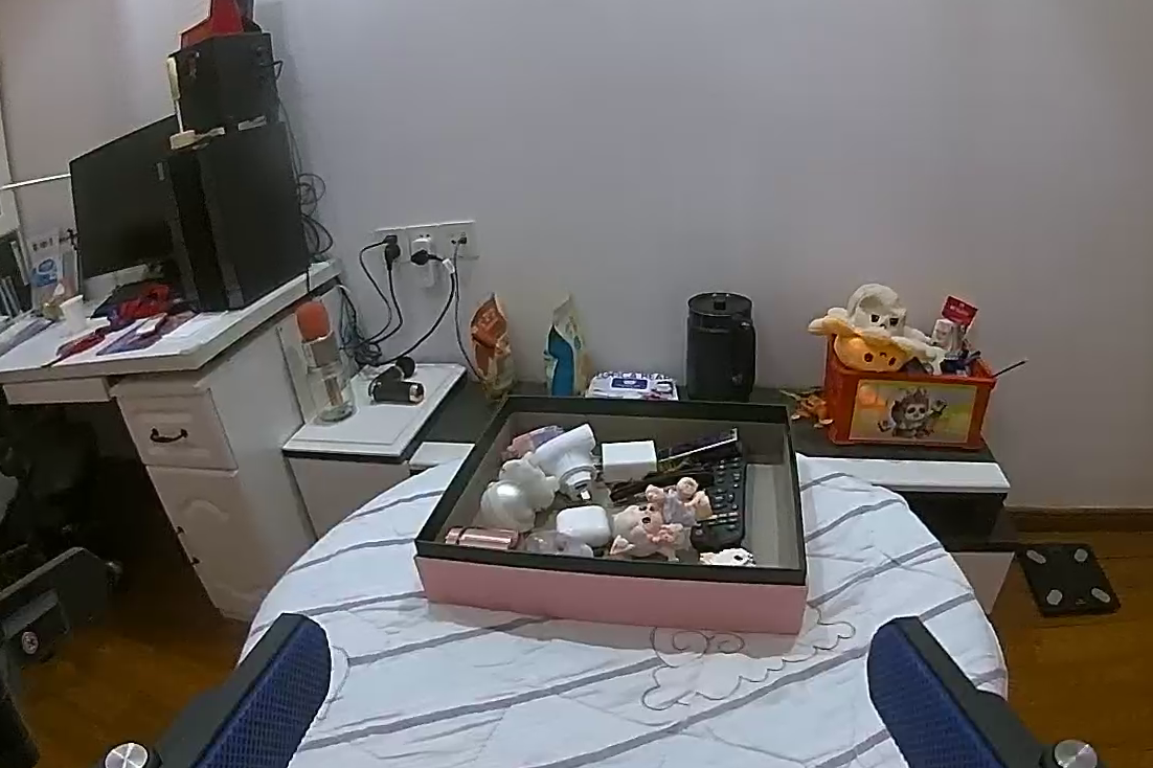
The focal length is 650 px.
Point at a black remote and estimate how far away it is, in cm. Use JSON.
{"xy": [723, 503], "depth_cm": 53.6}
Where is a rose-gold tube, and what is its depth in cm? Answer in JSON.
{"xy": [482, 537], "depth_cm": 47.5}
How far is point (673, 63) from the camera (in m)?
1.12
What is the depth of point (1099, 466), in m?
1.36
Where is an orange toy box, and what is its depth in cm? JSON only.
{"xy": [908, 404], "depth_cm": 114.1}
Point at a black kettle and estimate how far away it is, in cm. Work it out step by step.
Position in the image: (720, 348)
Edges: (686, 346), (755, 346)
Apparent size = 755 - 686 = 69 px
Real size ≈ 14.2 cm
Depth = focal length * real size / apparent size = 650 * 14.2 / 69 = 133.8 cm
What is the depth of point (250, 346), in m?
1.16
